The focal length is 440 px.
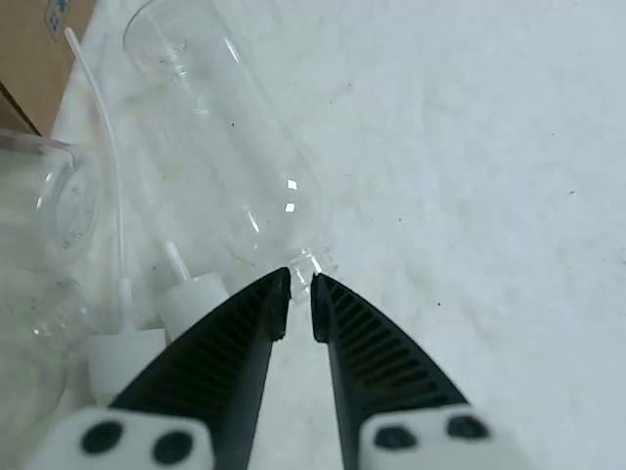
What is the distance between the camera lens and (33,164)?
0.17 metres

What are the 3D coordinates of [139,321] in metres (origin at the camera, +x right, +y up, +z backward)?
(-0.065, -0.031, -0.157)

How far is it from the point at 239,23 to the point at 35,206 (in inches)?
4.79

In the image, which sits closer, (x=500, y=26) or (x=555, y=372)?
(x=555, y=372)

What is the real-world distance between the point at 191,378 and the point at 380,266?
102 mm

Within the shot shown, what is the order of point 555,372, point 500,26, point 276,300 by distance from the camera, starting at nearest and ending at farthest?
point 276,300 → point 555,372 → point 500,26

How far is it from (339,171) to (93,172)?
0.324 ft

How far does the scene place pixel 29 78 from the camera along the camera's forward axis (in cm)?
15.5

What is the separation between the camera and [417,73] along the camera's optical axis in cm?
21.8

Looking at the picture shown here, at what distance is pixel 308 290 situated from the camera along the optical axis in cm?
17.1

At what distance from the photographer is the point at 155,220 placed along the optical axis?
0.17m

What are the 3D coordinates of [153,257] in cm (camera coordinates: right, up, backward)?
(-6.3, -0.8, -16.5)

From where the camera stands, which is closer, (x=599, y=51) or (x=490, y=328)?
(x=490, y=328)

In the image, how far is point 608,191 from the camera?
0.694 ft

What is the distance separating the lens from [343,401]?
0.09 metres

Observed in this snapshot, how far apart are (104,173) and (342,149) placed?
0.322 ft

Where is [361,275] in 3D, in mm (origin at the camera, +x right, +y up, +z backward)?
(16, -16, -177)

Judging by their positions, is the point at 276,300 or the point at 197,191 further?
the point at 197,191

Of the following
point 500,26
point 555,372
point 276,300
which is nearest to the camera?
point 276,300

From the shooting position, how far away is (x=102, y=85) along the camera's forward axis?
0.613ft

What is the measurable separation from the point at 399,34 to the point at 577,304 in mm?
153

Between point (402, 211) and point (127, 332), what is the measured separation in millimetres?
117

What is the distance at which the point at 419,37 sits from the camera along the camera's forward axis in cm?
22.7
